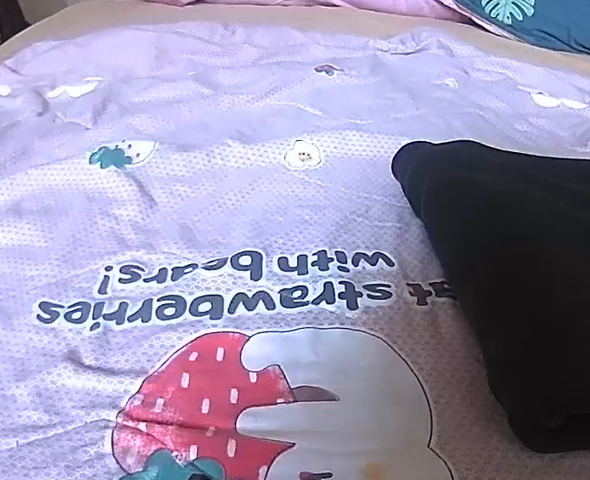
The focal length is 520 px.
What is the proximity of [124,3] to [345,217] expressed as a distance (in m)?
1.11

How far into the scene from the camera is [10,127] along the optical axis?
0.50 meters

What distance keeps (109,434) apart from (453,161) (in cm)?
26.2

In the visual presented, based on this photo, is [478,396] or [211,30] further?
[211,30]

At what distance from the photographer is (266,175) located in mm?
401

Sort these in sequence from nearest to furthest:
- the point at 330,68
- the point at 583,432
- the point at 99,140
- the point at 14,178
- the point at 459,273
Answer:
the point at 583,432
the point at 459,273
the point at 14,178
the point at 99,140
the point at 330,68

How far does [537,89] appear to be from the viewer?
0.59 m

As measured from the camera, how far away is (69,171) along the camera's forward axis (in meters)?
0.39

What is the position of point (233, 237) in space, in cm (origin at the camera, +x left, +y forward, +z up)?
(4.0, 33.9, 0.2)

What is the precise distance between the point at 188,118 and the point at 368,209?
0.21 metres

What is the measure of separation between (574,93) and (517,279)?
48.3 centimetres

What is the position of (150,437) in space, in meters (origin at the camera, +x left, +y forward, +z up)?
(0.068, 0.217, -0.084)

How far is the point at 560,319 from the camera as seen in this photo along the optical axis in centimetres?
20.0

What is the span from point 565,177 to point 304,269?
184mm

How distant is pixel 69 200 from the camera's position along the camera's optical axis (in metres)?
0.37

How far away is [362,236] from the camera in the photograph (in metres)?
0.34

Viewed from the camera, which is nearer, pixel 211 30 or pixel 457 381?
pixel 457 381

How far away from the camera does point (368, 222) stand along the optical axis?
0.36 meters

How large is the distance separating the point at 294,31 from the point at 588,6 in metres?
0.62

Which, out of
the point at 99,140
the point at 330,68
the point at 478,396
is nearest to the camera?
the point at 478,396

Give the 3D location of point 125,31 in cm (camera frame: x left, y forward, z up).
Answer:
(23.4, 62.8, 27.6)

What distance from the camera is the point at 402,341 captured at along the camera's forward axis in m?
0.27
